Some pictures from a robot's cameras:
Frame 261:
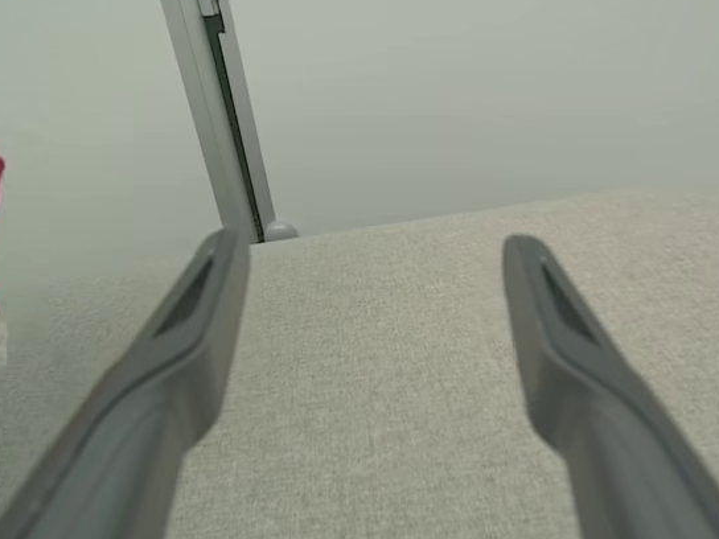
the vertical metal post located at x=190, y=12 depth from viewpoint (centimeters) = 63.9
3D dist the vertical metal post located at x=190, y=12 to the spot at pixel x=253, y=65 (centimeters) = 7.9
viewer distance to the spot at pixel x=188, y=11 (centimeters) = 63.8
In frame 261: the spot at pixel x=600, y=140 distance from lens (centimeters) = 70.8
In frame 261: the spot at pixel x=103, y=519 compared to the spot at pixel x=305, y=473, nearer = spot at pixel x=103, y=519
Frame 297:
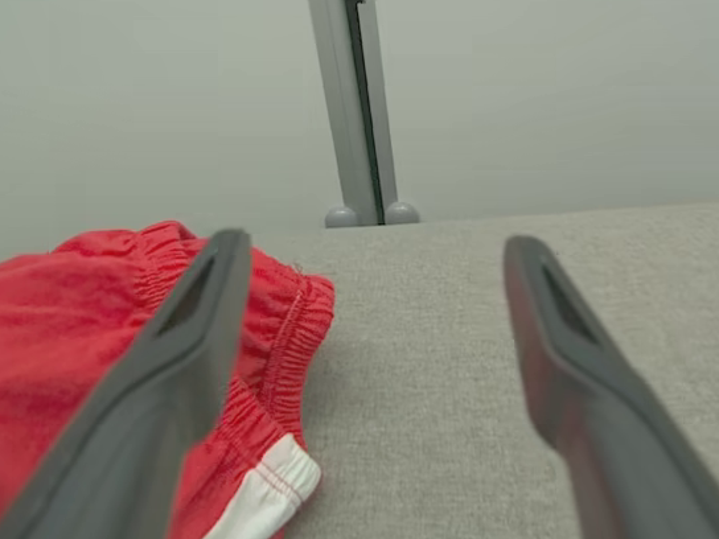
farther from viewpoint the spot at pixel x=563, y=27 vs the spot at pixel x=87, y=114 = spot at pixel x=87, y=114
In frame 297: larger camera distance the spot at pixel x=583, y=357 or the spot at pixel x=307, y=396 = spot at pixel x=307, y=396
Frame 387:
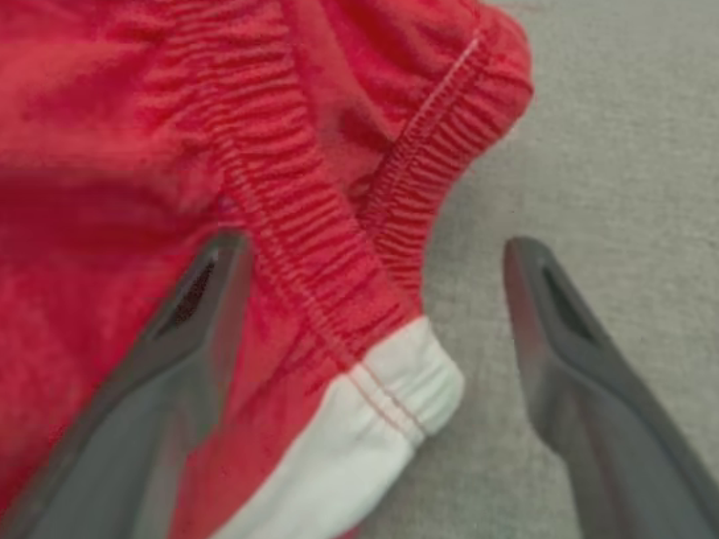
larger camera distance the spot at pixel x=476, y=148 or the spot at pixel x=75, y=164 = spot at pixel x=476, y=148
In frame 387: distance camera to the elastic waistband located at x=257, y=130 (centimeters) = 10.6
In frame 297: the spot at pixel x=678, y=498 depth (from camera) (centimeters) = 6.4
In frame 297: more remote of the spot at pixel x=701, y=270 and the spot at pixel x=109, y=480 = spot at pixel x=701, y=270
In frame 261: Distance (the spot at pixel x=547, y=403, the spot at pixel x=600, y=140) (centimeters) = 69.0
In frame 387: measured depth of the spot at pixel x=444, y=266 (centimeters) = 15.6
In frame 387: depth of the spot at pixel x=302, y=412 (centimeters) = 10.7
